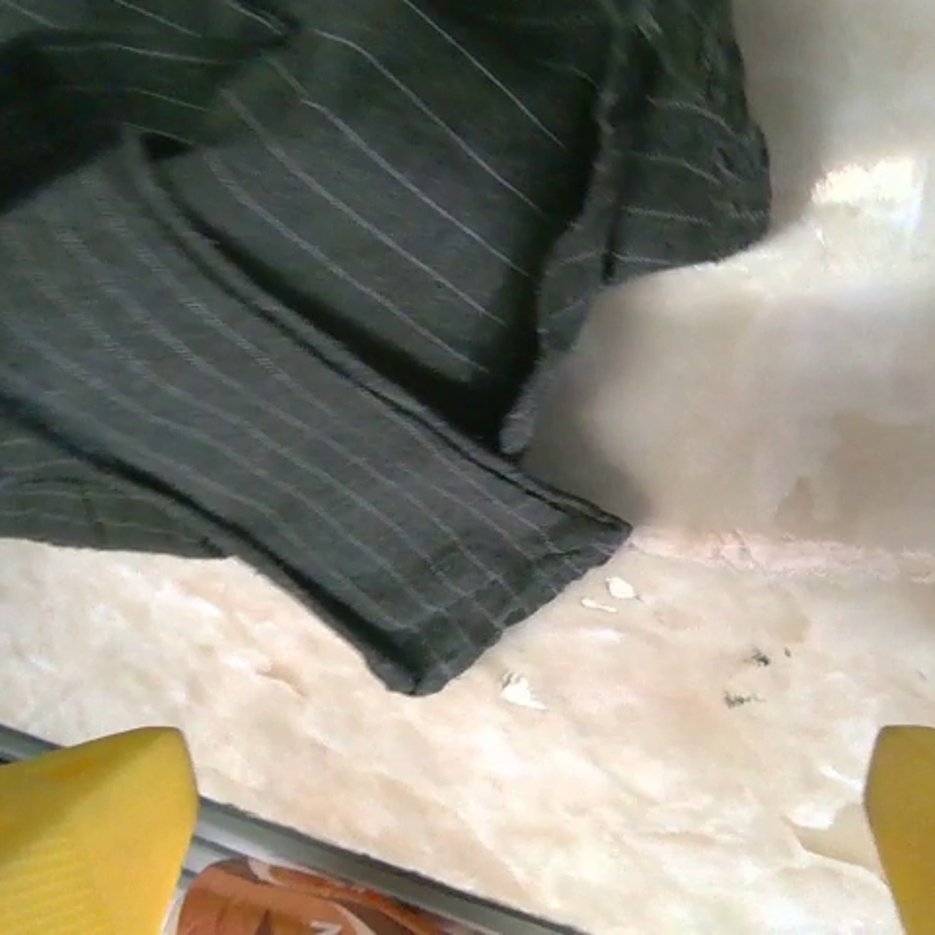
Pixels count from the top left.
Find the left/right offset of the bottle at pixel (293, 906) relative to the tips of the gripper. (Unit: inches) 3.7 left
Gripper-frame vertical error to the bottle at pixel (293, 906)? (Unit: inches) 8.5 down
left or right of the gripper, the cuff at pixel (390, 565)? left
tcp to the bottle at pixel (293, 906) along the approach axis, how far
(Unit: inches) 5.2
Find the depth of the cuff at pixel (390, 565). (Unit: inches) 8.5
